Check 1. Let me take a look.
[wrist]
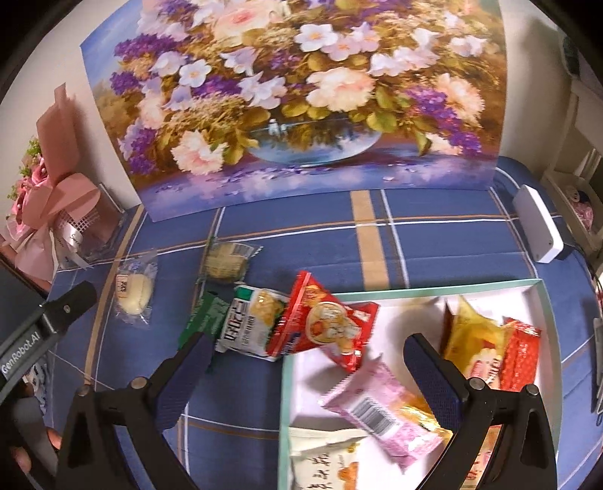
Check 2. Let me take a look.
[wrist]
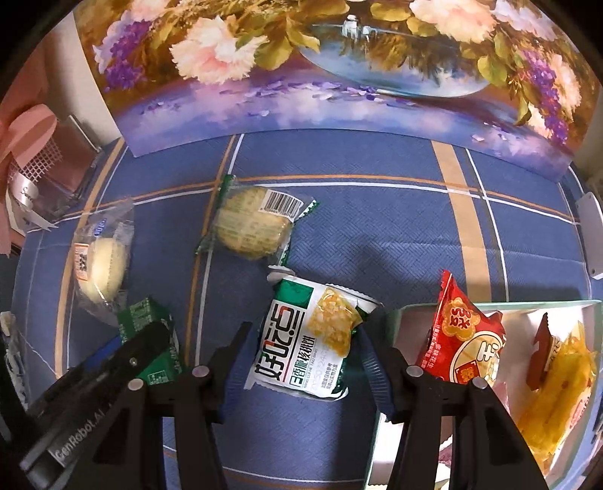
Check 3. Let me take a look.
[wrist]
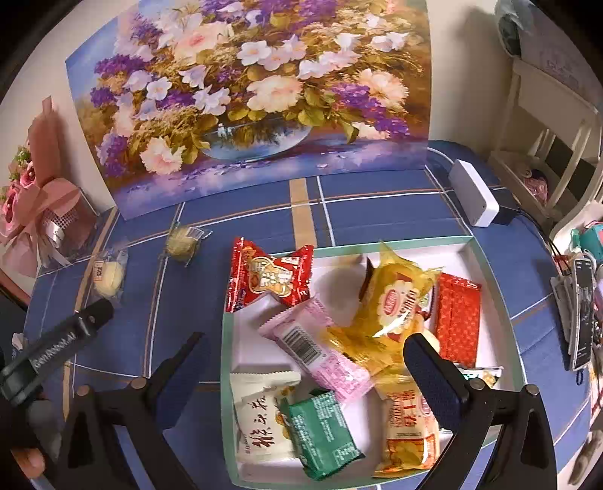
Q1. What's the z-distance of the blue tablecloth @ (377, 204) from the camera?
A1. 31.0 cm

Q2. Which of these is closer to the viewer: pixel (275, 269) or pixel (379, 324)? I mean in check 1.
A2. pixel (379, 324)

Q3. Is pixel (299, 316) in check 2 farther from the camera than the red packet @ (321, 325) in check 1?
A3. no

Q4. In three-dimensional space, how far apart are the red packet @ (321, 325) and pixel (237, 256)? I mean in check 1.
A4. 13.6 cm

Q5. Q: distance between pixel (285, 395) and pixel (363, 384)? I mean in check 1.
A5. 6.5 cm

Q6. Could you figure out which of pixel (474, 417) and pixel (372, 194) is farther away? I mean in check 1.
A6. pixel (372, 194)

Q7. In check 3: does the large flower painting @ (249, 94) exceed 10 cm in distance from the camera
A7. yes

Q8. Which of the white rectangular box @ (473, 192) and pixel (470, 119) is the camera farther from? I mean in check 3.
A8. pixel (470, 119)

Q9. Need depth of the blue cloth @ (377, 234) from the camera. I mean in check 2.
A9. 15.8 cm

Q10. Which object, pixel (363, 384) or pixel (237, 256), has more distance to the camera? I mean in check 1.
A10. pixel (237, 256)

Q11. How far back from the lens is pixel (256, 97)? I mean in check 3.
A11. 25.4 cm

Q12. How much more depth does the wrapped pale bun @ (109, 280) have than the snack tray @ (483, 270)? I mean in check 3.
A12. 3.4 cm

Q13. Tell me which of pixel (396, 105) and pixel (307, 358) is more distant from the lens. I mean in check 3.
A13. pixel (396, 105)

